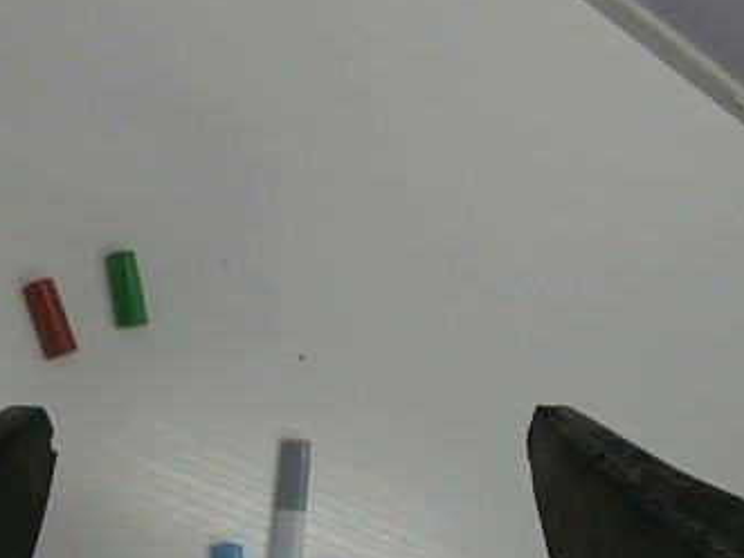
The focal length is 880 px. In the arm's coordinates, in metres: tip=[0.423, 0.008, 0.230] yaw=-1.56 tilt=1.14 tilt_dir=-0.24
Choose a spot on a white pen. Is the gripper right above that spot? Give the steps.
White pen: at (288, 520)
Where the gripper would land: (41, 463)
Offset right in the image ≈ 0.103 m
Offset up in the image ≈ -0.023 m
Image right, in the arm's axes = (cos(yaw), sin(yaw)) = (cos(-1.56), sin(-1.56)) = (0.011, -1.000)
Image up, in the arm's axes = (-sin(yaw), cos(yaw)) = (1.000, 0.011)
Move = offset right * image right + offset up * image up = 0.103 * (0.011, -1.000) + (-0.023) * (1.000, 0.011) = (-0.022, -0.103) m
New position = tip + move = (0.423, 0.008) + (-0.022, -0.103) = (0.401, -0.095) m
Length of the move = sqrt((-0.022)^2 + (-0.103)^2) = 0.105 m
Lined up (within 0.02 m)? 0.105 >= 0.02, so no
